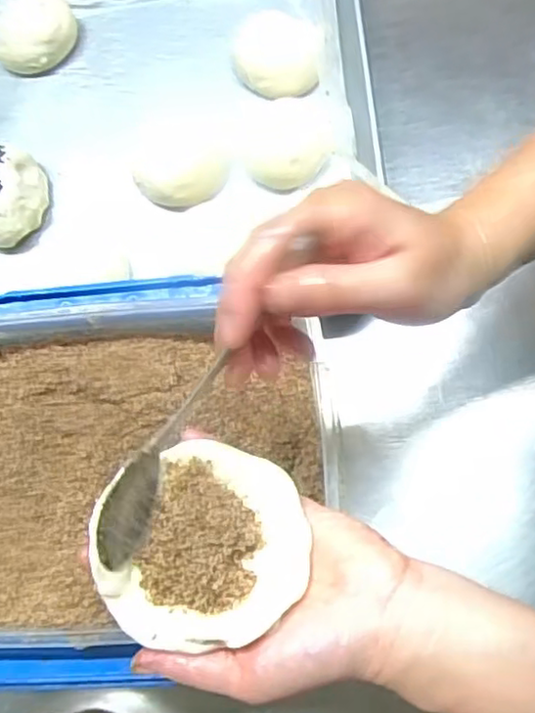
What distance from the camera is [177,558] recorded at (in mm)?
301

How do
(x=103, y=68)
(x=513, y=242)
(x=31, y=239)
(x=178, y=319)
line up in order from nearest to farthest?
(x=513, y=242), (x=178, y=319), (x=31, y=239), (x=103, y=68)

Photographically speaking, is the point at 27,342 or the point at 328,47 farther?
the point at 328,47

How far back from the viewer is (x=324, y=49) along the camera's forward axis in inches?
22.81

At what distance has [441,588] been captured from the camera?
28.8cm

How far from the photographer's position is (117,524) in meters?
0.280

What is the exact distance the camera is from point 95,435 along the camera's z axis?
44.2 cm

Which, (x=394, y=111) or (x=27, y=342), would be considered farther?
(x=394, y=111)

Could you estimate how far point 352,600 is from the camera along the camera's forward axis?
0.938ft

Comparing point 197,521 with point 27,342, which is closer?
point 197,521

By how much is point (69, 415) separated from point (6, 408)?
0.045m

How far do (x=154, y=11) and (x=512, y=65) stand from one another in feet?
1.090

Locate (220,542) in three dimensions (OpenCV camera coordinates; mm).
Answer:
(-21, 85, 300)

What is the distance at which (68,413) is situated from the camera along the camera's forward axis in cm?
45.3

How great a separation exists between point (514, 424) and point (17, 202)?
42.3 cm

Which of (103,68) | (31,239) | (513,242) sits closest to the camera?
(513,242)

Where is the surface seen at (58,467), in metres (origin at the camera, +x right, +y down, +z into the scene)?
(-0.144, 0.077, 0.452)

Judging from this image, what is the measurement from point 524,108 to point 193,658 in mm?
489

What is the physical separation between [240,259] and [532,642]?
0.197 meters

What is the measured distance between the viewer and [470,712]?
0.883 ft

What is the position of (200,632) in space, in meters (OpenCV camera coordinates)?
(-0.029, 0.120, 0.287)

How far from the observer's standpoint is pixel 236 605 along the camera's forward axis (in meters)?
0.297

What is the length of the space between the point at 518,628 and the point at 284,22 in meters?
0.522
